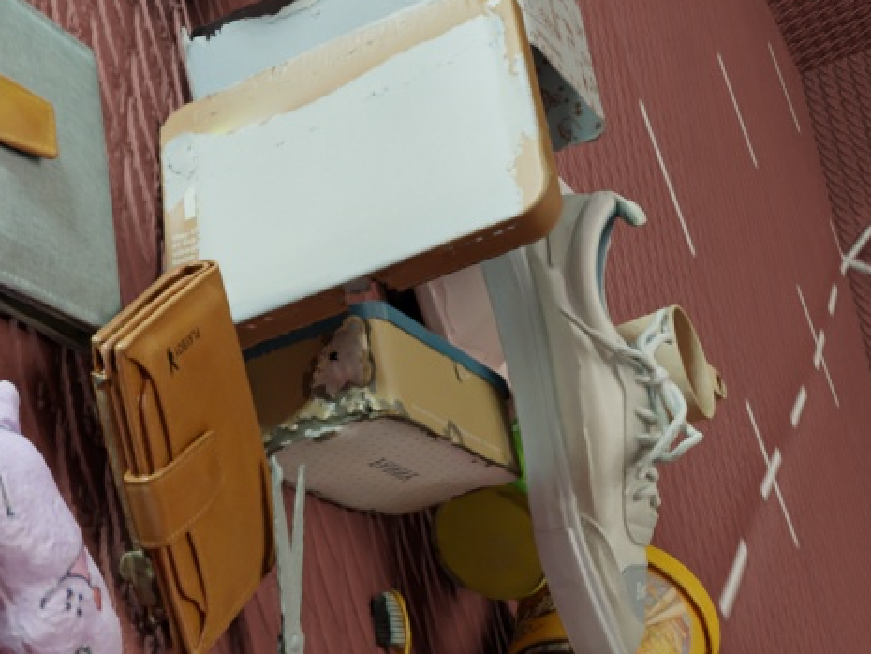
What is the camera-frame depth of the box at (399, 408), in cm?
82.0
